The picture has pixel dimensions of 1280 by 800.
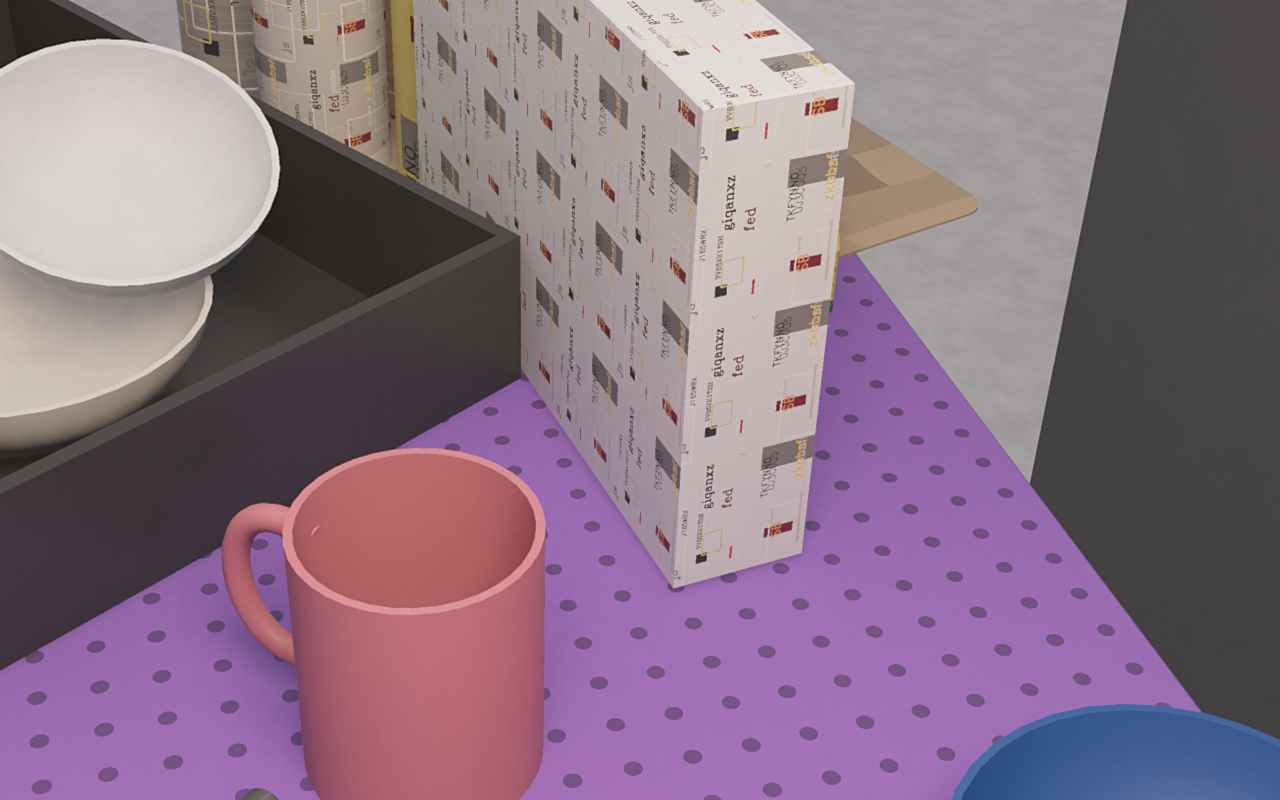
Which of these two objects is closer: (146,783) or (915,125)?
(146,783)

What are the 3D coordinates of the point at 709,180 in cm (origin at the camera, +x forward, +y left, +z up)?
(62.6, -2.3, 7.4)

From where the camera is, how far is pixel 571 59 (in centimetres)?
70.8

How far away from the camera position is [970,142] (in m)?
3.049

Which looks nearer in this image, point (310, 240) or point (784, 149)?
point (784, 149)

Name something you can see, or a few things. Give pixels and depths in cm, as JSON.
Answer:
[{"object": "bowl", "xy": [128, 168], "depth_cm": 83.8}]

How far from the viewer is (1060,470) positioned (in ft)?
4.431

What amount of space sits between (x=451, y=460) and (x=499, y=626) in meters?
0.073

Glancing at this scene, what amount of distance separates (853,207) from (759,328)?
32.9cm

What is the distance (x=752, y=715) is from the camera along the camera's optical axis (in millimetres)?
678

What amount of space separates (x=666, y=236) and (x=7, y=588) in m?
0.268

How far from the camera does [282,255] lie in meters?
0.918

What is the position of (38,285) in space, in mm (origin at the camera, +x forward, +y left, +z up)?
(851, 276, 53)

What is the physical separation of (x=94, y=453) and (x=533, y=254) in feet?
0.706

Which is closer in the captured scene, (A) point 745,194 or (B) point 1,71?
(A) point 745,194

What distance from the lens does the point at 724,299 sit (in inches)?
25.90

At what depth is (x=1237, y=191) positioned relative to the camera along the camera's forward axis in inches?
42.86

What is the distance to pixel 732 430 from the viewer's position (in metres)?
0.695
